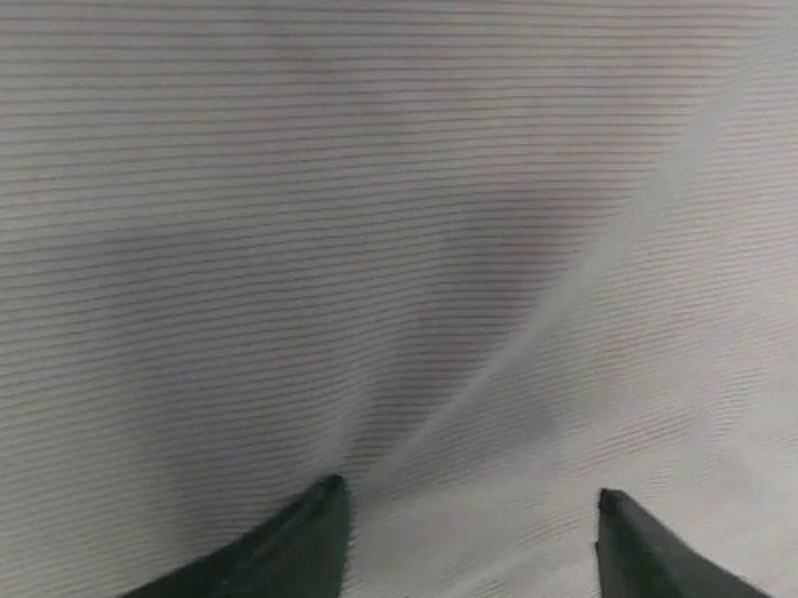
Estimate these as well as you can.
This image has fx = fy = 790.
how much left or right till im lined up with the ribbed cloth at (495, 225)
0.2 in to the right
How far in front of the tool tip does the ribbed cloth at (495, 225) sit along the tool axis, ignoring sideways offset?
1.3 in
